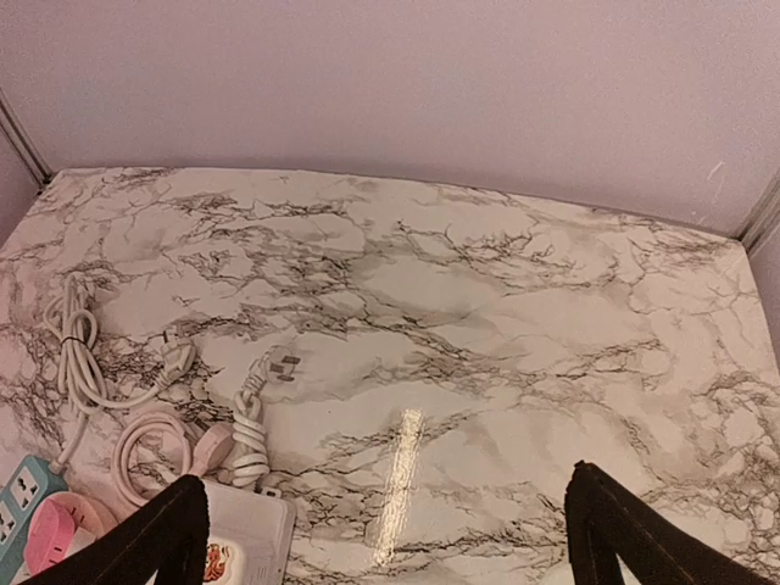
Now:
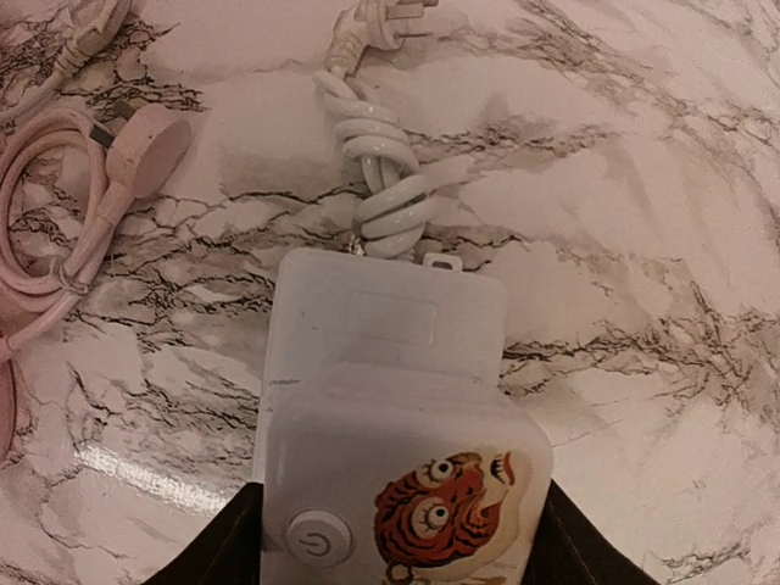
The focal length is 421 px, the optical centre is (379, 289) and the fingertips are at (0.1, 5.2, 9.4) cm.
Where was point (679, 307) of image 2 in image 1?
[528, 512]
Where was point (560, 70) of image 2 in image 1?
[437, 382]
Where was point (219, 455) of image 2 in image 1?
out of view
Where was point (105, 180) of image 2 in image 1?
[191, 458]
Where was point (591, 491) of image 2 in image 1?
out of view
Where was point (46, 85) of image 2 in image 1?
[150, 394]
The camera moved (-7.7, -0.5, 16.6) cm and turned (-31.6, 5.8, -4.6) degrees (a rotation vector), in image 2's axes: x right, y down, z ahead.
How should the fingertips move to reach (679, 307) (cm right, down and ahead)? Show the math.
In image 1: (528, 512)
Lens distortion: too large to triangulate
Depth ≈ 17.7 cm
Right of the camera ≈ 15.3 cm
Down from the camera ≈ 0.9 cm
From the fingertips = (right, down, depth) - fingertips = (15.3, 0.9, 17.7) - (0.1, 5.2, 9.4) = (15.2, -4.3, 8.3) cm
Between the fingers? no
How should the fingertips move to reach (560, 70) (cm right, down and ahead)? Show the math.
In image 1: (437, 382)
Lens distortion: too large to triangulate
Depth ≈ 17.9 cm
Right of the camera ≈ 9.1 cm
Down from the camera ≈ -11.0 cm
From the fingertips = (right, down, depth) - fingertips = (9.1, -11.0, 17.9) - (0.1, 5.2, 9.4) = (9.0, -16.2, 8.5) cm
Between the fingers? no
